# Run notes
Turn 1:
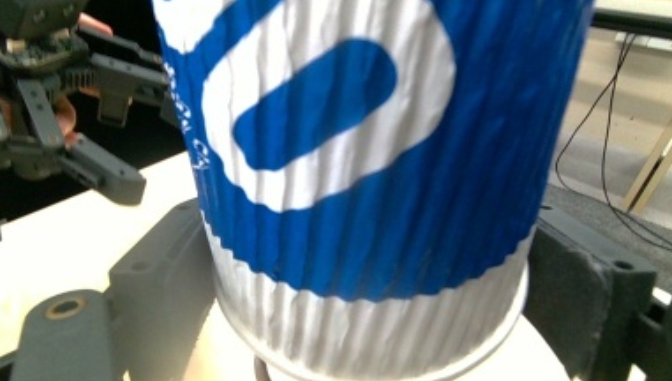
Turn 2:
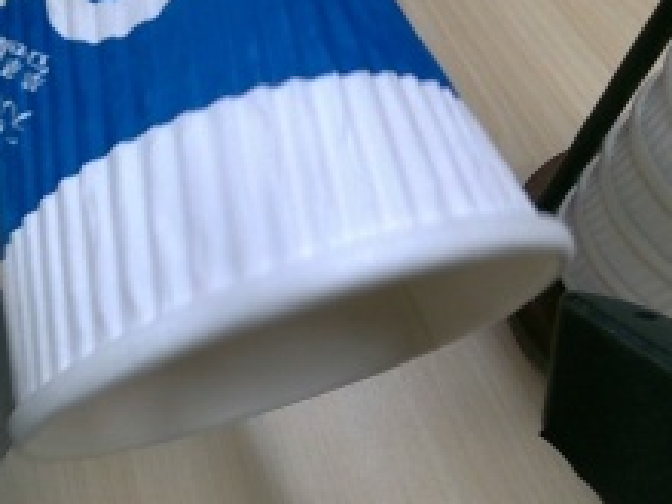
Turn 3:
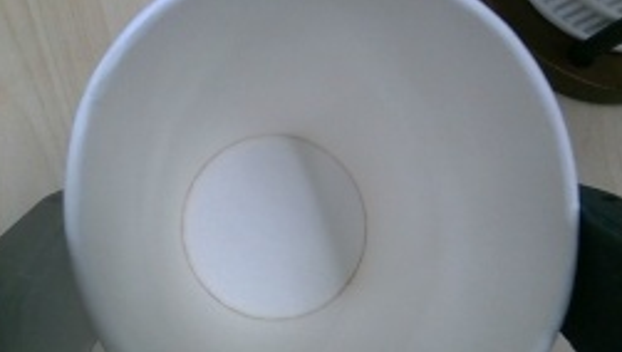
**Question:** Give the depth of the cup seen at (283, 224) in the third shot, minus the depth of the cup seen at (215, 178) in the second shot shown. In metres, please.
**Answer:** 0.093m.

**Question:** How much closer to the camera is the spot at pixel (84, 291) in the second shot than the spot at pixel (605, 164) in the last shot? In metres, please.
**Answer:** 0.123m.

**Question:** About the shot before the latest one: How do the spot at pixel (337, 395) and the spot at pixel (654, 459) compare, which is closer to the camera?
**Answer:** The spot at pixel (654, 459).

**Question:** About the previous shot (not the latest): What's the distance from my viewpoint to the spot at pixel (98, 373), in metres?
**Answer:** Approximately 0.062m.

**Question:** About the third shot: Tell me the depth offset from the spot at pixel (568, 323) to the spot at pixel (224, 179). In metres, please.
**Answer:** Approximately 0.069m.

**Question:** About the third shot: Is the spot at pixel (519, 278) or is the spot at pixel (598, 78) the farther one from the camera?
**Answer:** The spot at pixel (598, 78).

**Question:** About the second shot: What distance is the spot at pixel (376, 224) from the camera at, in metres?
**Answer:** Approximately 0.062m.

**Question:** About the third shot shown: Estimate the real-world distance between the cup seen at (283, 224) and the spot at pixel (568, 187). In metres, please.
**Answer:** Approximately 0.088m.

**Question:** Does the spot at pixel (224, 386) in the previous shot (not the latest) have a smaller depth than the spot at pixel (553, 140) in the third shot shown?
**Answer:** No.

